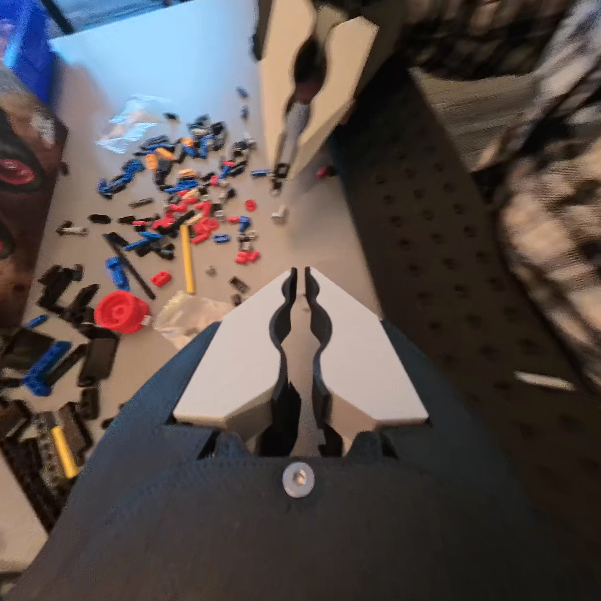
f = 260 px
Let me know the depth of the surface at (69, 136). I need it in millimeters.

The depth is 317 mm.

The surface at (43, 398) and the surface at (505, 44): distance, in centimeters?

Estimated: 51 cm.

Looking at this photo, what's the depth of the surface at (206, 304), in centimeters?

21 cm, roughly.

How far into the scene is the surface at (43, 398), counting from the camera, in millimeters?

204 mm.

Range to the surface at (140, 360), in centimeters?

21 cm.

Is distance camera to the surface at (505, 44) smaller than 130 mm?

No

